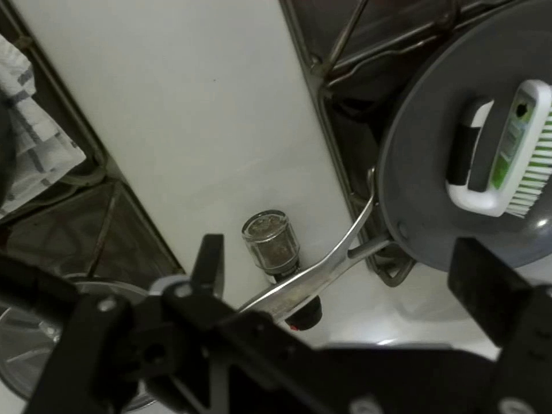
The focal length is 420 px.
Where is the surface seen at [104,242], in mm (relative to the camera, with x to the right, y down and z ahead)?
(-150, 31, 363)

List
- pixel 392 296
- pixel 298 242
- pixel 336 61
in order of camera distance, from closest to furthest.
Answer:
pixel 336 61 → pixel 298 242 → pixel 392 296

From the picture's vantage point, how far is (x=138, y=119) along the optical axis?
0.322 m

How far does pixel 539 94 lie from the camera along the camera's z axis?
0.290 m

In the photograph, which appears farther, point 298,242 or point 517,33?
point 298,242

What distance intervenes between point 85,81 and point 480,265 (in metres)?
0.282

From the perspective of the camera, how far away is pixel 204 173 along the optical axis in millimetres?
354

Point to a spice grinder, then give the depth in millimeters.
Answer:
[271,248], 361 millimeters

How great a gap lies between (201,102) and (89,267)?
0.179m

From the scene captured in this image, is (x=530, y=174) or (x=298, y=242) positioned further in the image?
(x=298, y=242)

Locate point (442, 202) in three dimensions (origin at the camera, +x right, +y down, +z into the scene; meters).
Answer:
(0.137, -0.004, 0.355)

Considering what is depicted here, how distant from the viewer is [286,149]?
1.173ft

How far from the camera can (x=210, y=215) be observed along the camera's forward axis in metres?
0.374

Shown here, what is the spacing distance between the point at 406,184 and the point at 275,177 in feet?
0.354

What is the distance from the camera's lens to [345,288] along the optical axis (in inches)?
17.66

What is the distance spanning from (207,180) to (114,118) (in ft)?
0.290

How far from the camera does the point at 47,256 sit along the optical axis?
1.164 feet

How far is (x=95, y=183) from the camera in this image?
33.8 centimetres
